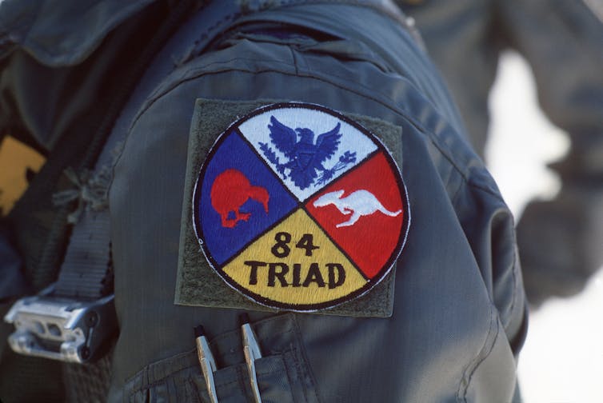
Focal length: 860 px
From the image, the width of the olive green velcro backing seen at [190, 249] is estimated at 12cm.
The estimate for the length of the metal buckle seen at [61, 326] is 6cm.
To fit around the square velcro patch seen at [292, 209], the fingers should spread 10cm.
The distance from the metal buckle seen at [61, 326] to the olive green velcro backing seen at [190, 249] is 9cm.
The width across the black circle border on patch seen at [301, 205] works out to 10cm.
